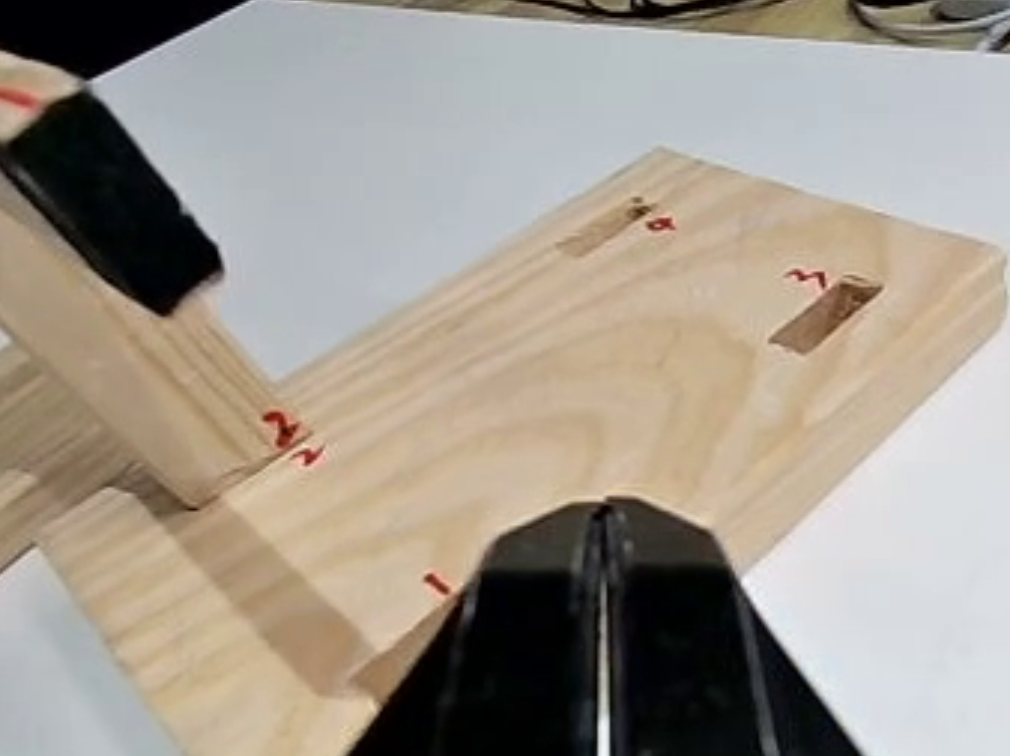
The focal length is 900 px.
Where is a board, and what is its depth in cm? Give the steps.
Position in the image: (700, 339)
Endpoints: (153, 708), (887, 219)
Size in pixels = √((887 - 153)² + (708 - 219)²) = 882 px
Real size ≈ 22.4 cm
Depth = focal length · real size / size in pixels = 900 · 22.4 / 882 = 22.9 cm
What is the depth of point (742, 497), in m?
0.199
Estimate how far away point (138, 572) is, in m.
0.216
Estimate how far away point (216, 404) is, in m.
0.222
